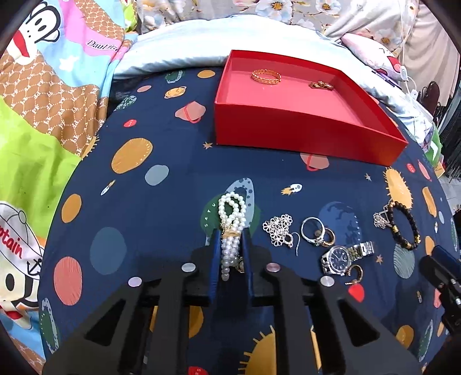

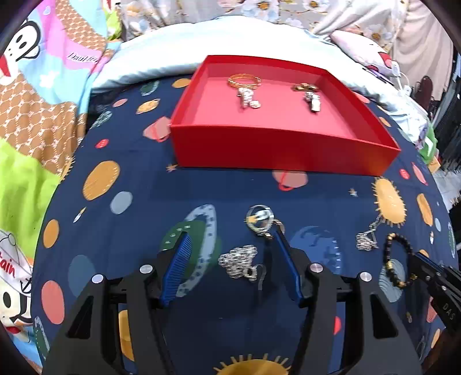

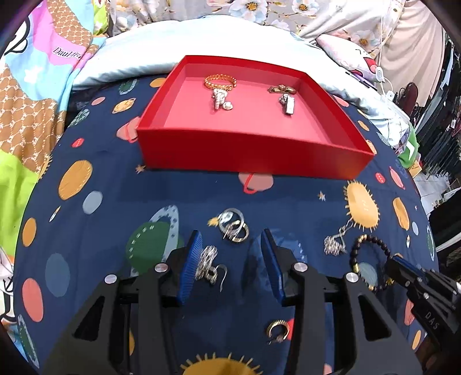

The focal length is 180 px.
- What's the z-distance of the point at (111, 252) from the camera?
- About 11.2 centimetres.
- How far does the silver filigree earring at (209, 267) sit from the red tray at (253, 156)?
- Approximately 9.7 centimetres.
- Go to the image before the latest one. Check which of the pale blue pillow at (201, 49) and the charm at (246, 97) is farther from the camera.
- It's the pale blue pillow.
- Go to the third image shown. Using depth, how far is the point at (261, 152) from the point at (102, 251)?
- I'd say 15.9 centimetres.
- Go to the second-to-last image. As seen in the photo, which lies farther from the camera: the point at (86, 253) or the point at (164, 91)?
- The point at (164, 91) sits farther back.
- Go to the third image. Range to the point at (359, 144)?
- Maybe 17.0 centimetres.
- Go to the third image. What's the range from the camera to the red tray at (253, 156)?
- Around 15.0 centimetres.
